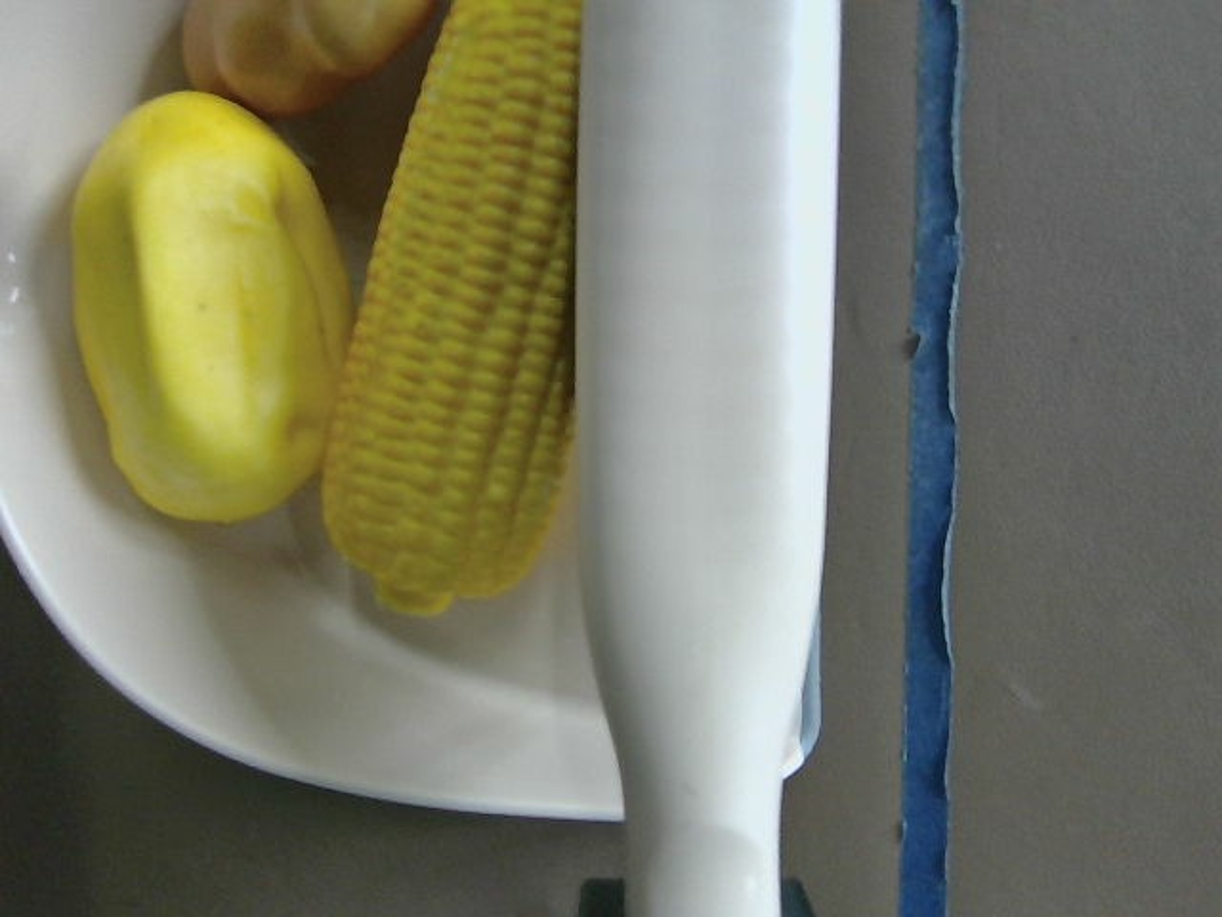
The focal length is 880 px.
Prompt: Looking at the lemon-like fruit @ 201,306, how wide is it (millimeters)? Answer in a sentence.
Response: The estimated width of the lemon-like fruit @ 201,306 is 57 mm.

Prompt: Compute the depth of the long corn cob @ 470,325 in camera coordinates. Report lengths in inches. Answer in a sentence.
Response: The long corn cob @ 470,325 has a depth from the camera of 7 in.

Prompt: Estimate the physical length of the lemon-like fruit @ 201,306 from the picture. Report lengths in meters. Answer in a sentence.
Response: The true length of the lemon-like fruit @ 201,306, not its pixel size, is 0.09 m.

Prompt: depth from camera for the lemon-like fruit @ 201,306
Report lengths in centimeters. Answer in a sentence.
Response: The camera sees the lemon-like fruit @ 201,306 at a depth of 18 cm.

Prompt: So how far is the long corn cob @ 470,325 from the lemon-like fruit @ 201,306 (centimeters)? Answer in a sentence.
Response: The long corn cob @ 470,325 and the lemon-like fruit @ 201,306 are 6 cm apart.

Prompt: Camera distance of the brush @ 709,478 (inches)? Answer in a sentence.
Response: In camera coordinates, the brush @ 709,478 has a depth of 4 in.

